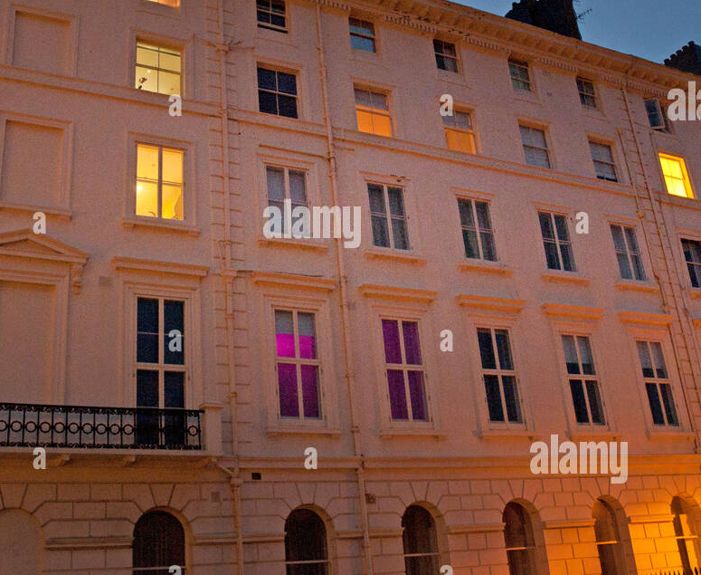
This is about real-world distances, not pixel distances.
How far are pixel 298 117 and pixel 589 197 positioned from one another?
410 inches

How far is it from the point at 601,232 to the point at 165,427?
52.2 ft

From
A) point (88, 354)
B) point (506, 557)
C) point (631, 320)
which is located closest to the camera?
point (88, 354)

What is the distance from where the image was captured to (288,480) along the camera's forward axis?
16795mm

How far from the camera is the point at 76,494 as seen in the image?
14532 millimetres

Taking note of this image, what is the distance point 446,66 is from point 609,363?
10.7m

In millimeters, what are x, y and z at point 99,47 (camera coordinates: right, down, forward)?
(-6337, -6060, 18470)

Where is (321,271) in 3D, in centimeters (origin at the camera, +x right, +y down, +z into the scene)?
(-75, -42, 1912)

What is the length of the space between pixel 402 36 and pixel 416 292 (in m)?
8.85

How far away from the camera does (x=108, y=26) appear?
61.6ft

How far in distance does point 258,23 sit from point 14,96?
743 cm

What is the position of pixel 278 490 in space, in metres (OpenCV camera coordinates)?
(-1.61, 4.47, 16.62)

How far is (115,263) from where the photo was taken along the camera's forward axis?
16444 mm

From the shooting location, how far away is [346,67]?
2208 cm

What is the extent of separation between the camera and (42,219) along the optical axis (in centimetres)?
1610

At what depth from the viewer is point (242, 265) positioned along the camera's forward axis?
59.0ft

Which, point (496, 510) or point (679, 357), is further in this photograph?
point (679, 357)

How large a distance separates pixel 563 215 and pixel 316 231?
359 inches

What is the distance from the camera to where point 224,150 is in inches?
747

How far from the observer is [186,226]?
17.6 meters

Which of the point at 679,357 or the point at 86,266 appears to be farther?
the point at 679,357

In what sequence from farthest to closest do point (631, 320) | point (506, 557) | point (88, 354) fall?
point (631, 320)
point (506, 557)
point (88, 354)

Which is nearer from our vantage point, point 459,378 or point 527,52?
point 459,378
